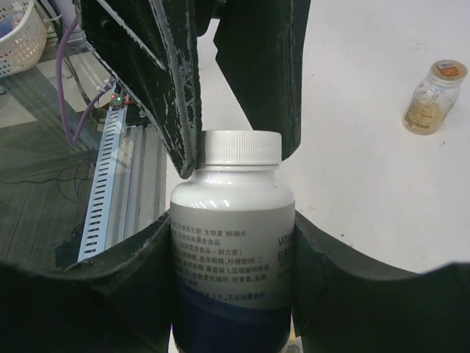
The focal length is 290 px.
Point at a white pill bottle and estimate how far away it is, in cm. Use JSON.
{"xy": [233, 254], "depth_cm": 9.5}
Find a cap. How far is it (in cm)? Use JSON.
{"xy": [241, 147], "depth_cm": 9.7}
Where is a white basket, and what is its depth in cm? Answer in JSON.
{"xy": [18, 33], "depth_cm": 62.7}
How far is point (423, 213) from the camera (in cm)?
35.5
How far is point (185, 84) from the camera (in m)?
0.09
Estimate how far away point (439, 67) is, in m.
0.35
